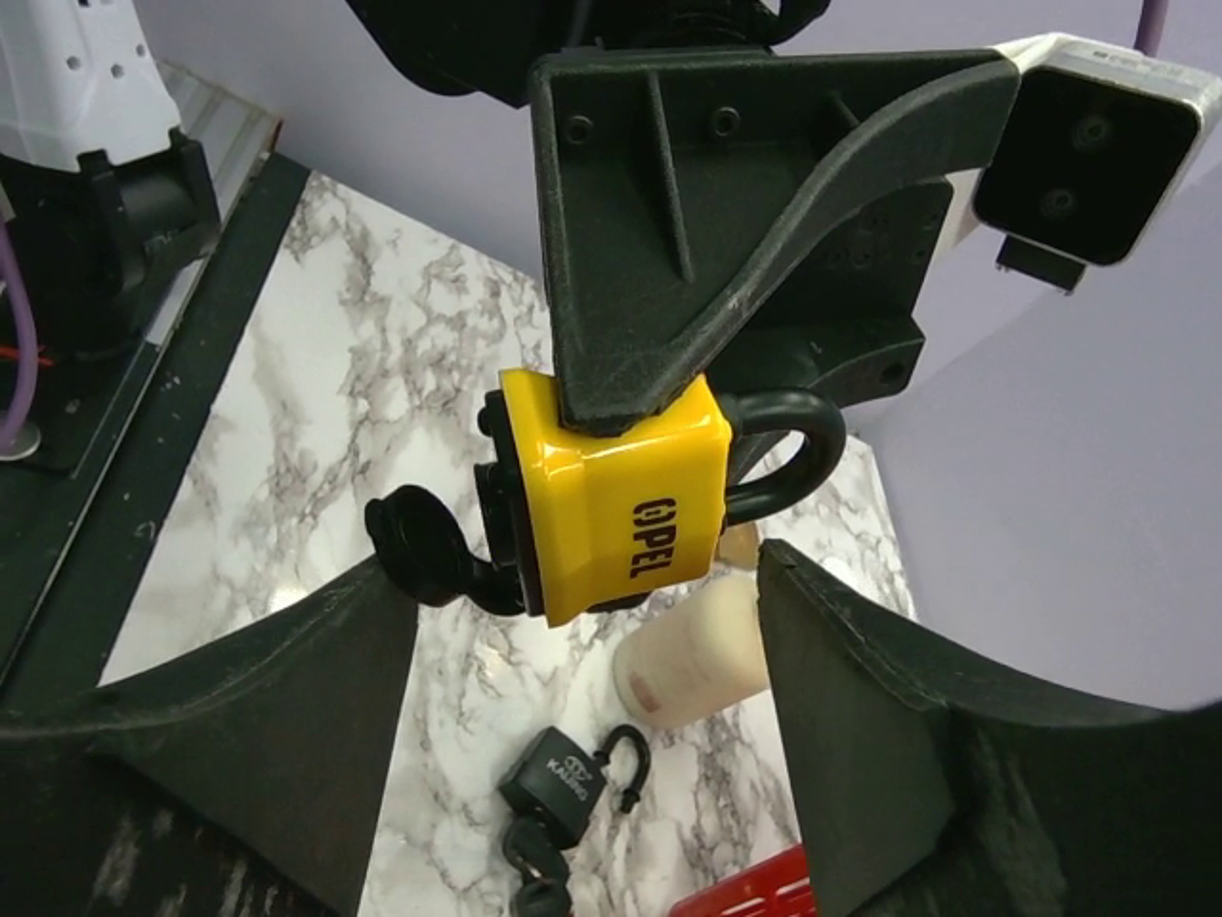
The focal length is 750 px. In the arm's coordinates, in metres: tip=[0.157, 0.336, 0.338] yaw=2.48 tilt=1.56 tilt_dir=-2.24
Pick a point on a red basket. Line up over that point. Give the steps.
Red basket: pixel (778, 879)
Going straight down, the gripper lands at: (585, 561)
Offset right in the picture ≈ 0.250 m
Offset up in the picture ≈ -0.003 m
Picture right, in the arm's axes = (cos(yaw), sin(yaw)) = (cos(2.48), sin(2.48)) = (-0.789, 0.614)
Picture up, in the arm's axes = (-sin(yaw), cos(yaw)) = (-0.614, -0.789)
Move = offset right * picture right + offset up * picture up = 0.250 * (-0.789, 0.614) + (-0.003) * (-0.614, -0.789) = (-0.195, 0.156) m
New position = tip + move = (0.157, 0.336) + (-0.195, 0.156) = (-0.038, 0.492) m
Length of the move = sqrt((-0.195)^2 + 0.156^2) = 0.250 m
Lined up already (within 0.02 m)? 0.250 >= 0.02, so no
